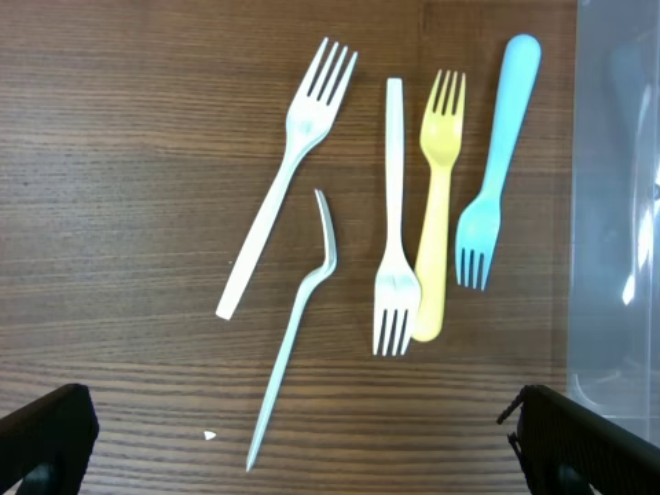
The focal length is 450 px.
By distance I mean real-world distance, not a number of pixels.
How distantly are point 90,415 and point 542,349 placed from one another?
269 millimetres

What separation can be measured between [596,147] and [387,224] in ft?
0.476

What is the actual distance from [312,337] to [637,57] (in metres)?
0.273

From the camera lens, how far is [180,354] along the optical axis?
0.254 meters

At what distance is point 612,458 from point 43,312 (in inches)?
10.61

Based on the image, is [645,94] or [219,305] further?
[645,94]

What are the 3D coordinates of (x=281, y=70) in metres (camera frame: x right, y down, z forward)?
(-0.029, -0.104, 0.262)

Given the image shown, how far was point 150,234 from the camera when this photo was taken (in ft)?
0.826

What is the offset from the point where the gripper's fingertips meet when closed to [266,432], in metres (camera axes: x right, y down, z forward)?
(-0.033, 0.075, 0.166)

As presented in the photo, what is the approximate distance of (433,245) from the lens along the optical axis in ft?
0.881

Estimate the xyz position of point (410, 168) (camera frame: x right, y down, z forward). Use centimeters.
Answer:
(4.8, -4.8, 27.3)

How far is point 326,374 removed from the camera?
0.875ft

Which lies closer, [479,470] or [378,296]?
[378,296]

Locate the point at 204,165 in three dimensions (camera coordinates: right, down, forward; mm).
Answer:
(-73, -47, 256)

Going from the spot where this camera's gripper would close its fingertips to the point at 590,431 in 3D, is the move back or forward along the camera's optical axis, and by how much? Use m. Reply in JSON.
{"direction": "back", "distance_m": 0.021}

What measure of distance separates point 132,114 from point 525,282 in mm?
257

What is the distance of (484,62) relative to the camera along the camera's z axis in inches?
11.01

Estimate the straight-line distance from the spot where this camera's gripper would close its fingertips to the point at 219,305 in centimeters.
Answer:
17.2

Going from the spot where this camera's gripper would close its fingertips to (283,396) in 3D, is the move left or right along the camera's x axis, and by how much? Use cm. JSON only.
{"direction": "left", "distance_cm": 2.2}

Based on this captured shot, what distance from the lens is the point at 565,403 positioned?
0.083 meters

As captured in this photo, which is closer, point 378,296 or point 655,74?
point 378,296

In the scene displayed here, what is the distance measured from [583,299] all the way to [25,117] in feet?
1.158

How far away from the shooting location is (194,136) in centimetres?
25.5

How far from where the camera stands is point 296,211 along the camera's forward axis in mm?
264

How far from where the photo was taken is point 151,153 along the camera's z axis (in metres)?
0.252
